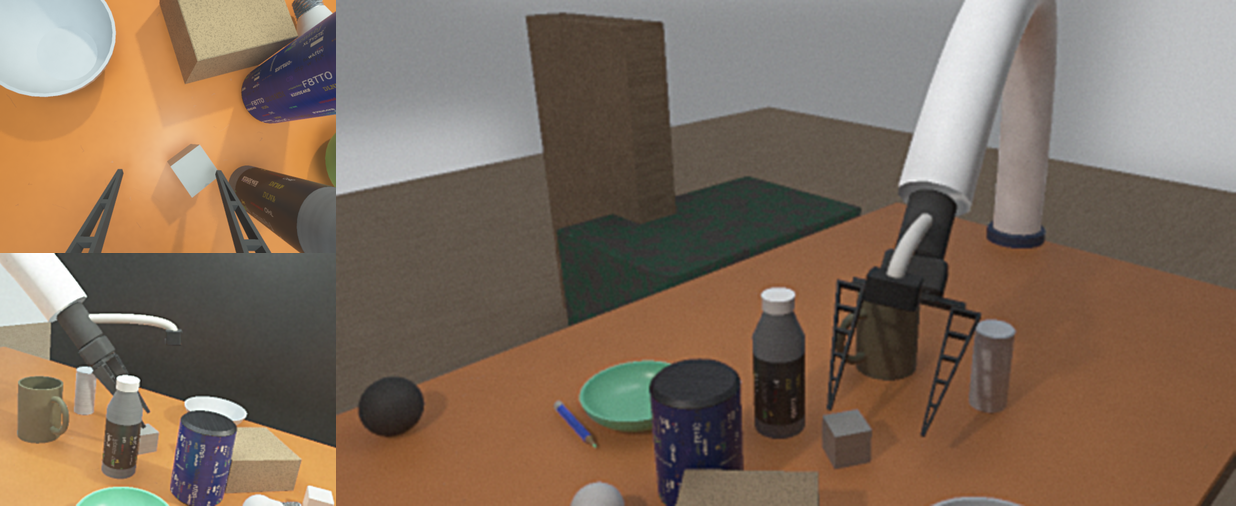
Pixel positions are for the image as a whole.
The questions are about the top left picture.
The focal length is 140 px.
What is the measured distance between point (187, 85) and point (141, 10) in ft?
0.37

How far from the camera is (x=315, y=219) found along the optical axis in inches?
3.20

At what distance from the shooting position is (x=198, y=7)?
13.1 cm

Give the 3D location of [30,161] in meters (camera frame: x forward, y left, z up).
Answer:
(0.153, 0.146, -0.037)

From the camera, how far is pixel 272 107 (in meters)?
0.14

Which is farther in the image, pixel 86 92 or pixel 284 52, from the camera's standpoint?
pixel 86 92

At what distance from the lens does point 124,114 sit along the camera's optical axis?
168 millimetres

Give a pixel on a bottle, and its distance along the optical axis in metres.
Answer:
(289, 207), 0.096 metres

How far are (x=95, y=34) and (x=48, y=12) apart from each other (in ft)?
0.17

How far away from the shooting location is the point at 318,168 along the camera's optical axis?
0.18 meters

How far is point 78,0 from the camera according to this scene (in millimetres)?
153

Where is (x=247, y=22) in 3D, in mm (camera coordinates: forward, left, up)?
(134, -75, 96)

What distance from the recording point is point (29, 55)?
6.15 inches

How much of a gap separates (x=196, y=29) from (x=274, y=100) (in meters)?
0.10

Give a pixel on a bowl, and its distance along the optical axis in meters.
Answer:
(54,45), 0.164 meters

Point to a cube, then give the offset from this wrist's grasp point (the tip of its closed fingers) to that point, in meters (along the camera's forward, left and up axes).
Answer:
(193,168), offset (0.008, -0.023, 0.000)

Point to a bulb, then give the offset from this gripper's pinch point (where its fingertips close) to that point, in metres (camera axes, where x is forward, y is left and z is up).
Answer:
[309,14], offset (0.047, -0.168, 0.174)

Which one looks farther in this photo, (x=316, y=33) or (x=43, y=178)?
(x=43, y=178)

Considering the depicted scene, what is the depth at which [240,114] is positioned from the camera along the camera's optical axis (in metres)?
0.18

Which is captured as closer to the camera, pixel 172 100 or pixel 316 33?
pixel 316 33

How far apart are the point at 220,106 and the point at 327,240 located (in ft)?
0.45

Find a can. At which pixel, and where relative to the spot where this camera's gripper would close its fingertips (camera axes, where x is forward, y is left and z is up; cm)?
[296, 79], offset (-1.4, -9.9, 7.6)

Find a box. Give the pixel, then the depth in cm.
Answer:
[225,34], 13.1 cm
